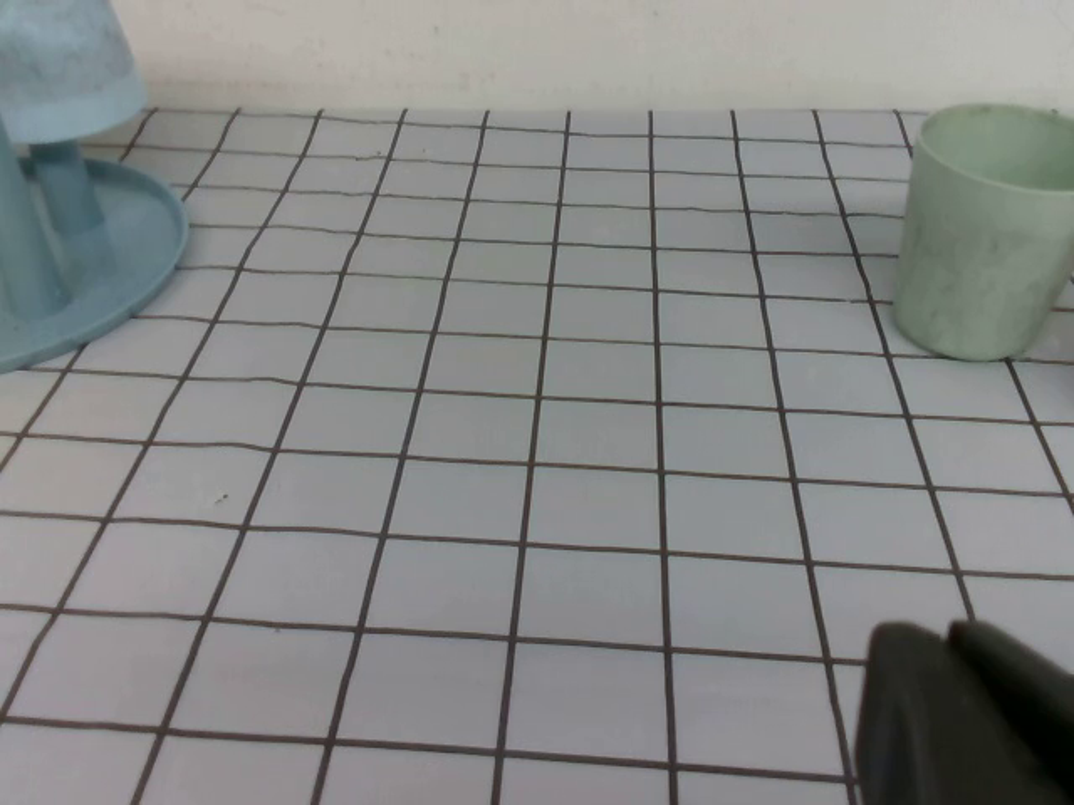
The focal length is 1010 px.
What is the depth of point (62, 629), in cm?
28.9
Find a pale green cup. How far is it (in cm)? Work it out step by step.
Pixel: (982, 232)
Edges: (974, 359), (1005, 105)
Apparent span = sqrt((1005 - 974)**2 + (359 - 105)**2) = 256 px
Actual span ~ 9.8 cm
Distance = focal length * actual span / apparent span = 1010 * 9.8 / 256 = 38.7 cm
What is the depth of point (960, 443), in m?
0.356
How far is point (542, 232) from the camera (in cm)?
45.2
